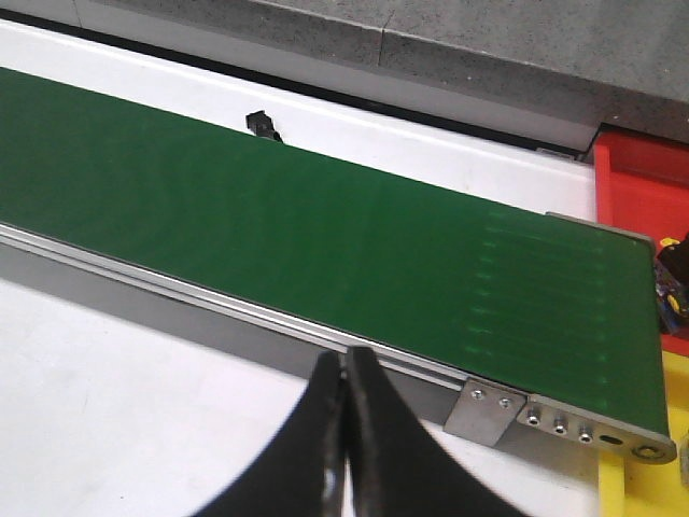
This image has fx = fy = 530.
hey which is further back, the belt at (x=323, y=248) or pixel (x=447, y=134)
pixel (x=447, y=134)

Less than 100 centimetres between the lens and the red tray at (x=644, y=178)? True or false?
true

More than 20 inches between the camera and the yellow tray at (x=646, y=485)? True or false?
false

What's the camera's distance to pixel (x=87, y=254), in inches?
13.2 inches

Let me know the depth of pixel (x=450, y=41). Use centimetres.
49.9 centimetres

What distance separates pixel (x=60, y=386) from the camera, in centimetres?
34.8 centimetres

